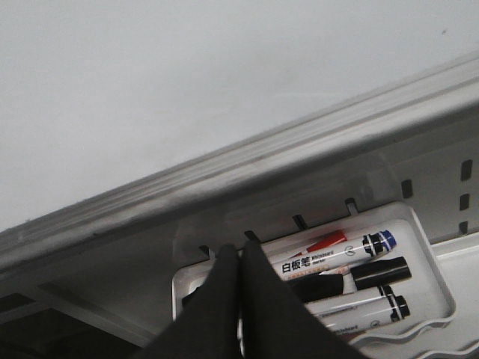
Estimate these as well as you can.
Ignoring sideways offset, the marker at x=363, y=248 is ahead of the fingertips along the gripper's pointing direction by 14 centimeters.
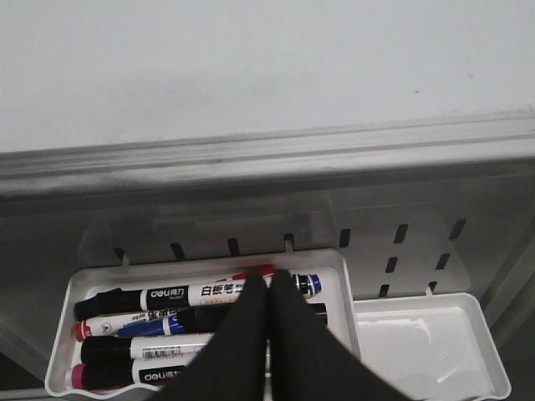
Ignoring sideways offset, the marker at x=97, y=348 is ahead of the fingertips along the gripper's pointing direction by 12 centimeters.
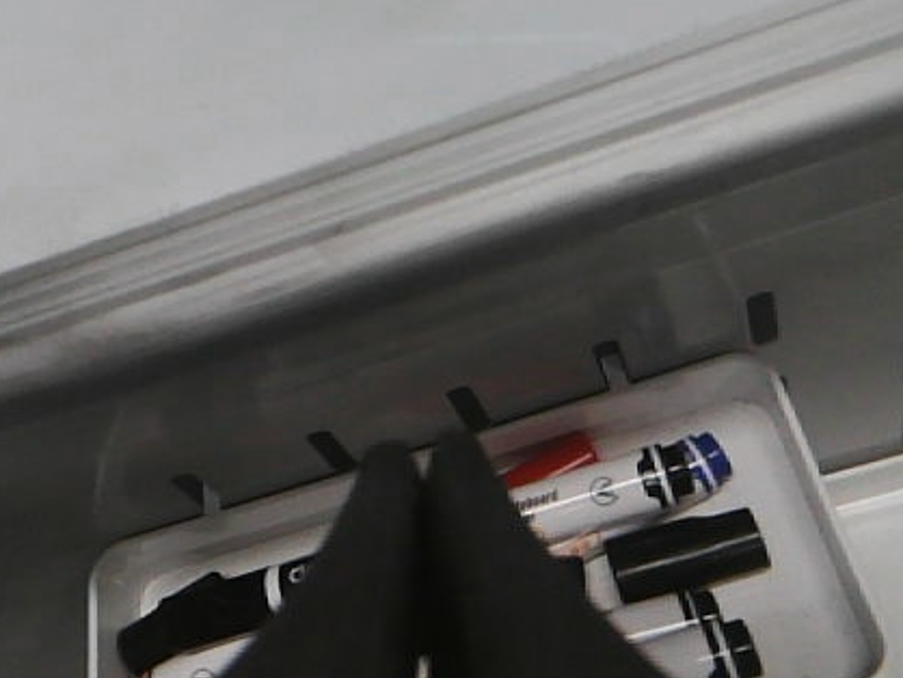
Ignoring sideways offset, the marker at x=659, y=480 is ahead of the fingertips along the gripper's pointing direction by 14 centimeters.
